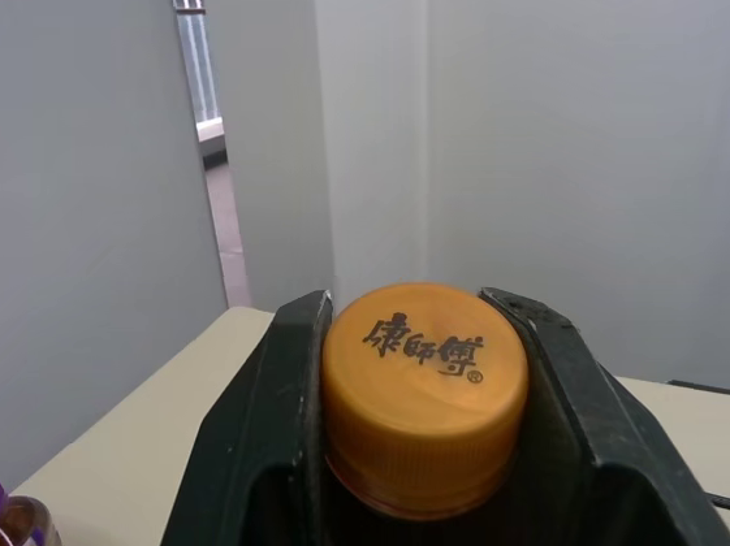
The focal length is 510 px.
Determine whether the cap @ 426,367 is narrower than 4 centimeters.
Yes.
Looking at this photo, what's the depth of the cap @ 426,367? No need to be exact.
I'd say 3 inches.
